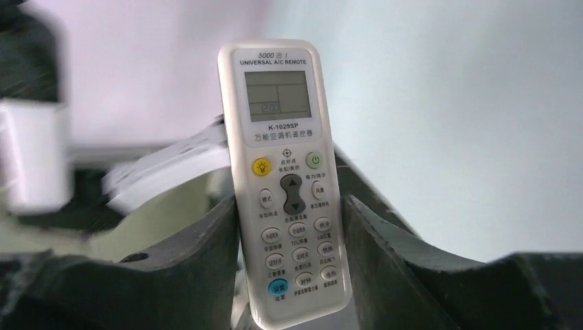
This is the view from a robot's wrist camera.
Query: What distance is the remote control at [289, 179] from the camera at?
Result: 13.2 centimetres.
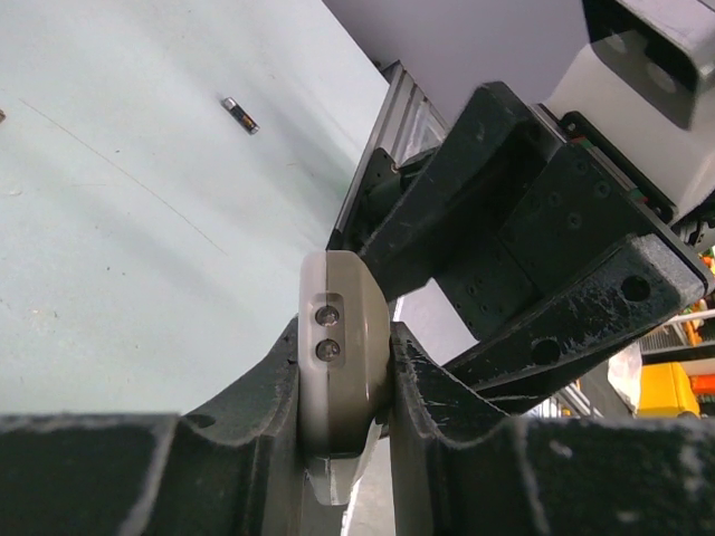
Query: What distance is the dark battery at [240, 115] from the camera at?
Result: 48.3 centimetres.
